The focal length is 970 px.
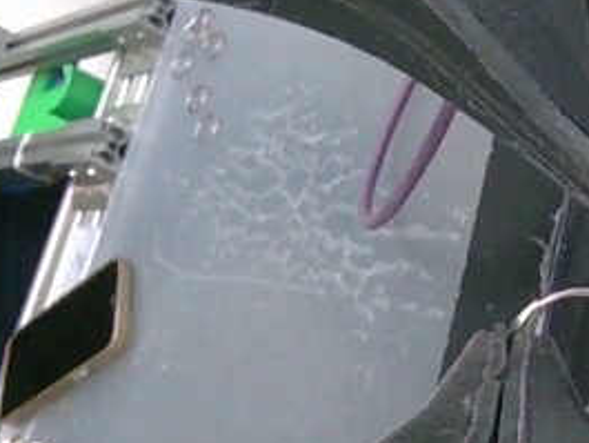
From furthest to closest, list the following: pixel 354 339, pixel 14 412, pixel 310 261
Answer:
pixel 14 412, pixel 310 261, pixel 354 339

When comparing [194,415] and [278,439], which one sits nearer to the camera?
[278,439]

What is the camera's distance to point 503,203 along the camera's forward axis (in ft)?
1.531

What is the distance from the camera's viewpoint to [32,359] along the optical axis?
770 mm

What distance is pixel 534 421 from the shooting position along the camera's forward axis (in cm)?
9.9

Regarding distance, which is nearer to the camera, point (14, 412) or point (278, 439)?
point (278, 439)

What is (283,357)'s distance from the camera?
1.826 feet

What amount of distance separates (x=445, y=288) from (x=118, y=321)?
288 millimetres

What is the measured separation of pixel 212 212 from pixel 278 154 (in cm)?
6.5

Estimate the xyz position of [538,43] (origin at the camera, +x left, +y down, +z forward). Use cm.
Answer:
(-3.9, -2.9, 15.3)

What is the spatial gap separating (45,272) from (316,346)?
1.187 feet

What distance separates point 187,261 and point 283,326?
123 mm

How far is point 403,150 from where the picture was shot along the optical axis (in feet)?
1.784

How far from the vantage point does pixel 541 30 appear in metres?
0.154

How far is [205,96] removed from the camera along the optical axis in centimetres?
73.6

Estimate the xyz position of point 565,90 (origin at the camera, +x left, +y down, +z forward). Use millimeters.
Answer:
(-43, -21, 151)

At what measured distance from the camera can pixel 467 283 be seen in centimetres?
46.6

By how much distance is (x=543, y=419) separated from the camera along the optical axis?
100 millimetres

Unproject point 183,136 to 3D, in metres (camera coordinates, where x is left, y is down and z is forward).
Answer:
(0.075, -0.061, 0.739)

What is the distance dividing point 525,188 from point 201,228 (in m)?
0.274

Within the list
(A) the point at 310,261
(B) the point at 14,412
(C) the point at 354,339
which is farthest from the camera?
(B) the point at 14,412

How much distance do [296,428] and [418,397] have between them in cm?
8.8

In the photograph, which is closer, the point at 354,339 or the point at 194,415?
the point at 354,339
